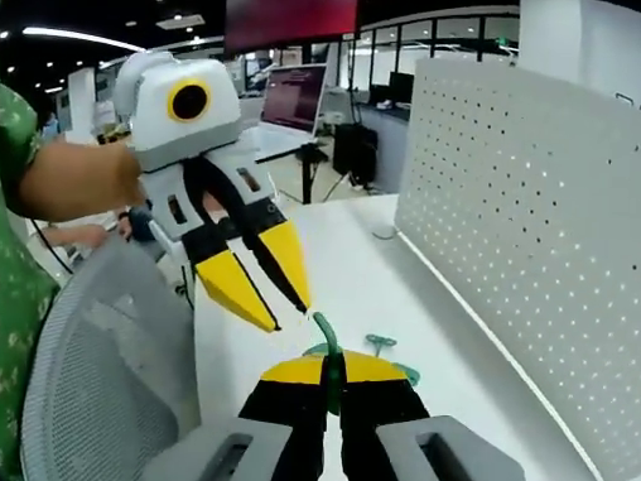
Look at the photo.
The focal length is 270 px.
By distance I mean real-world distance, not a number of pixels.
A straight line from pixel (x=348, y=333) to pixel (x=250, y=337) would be 140 millimeters long.
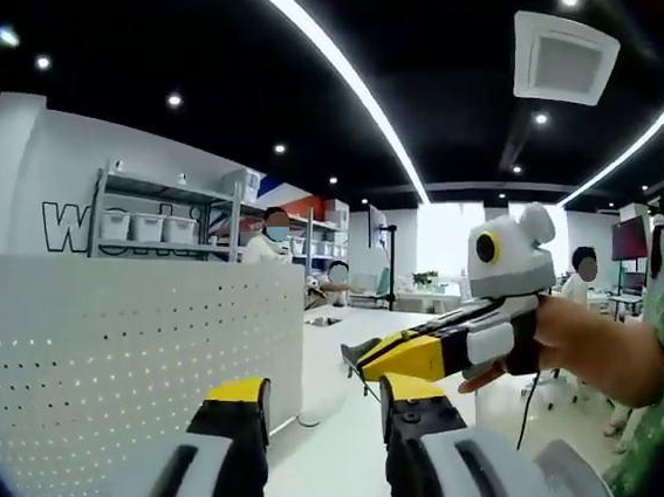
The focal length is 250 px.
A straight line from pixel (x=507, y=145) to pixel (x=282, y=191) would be 3886 millimeters long.
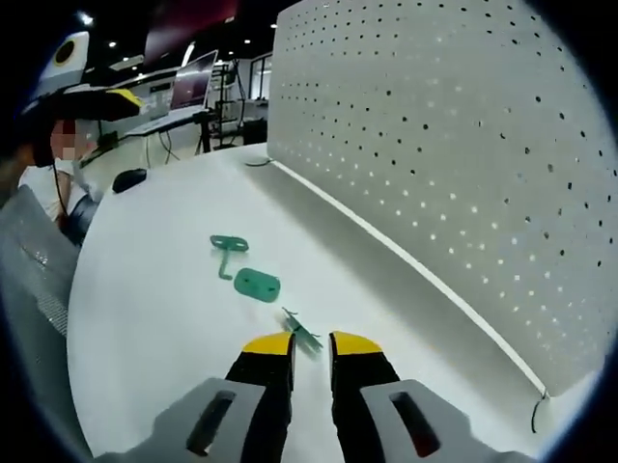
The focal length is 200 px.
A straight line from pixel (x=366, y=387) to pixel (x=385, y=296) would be 141 millimeters long.
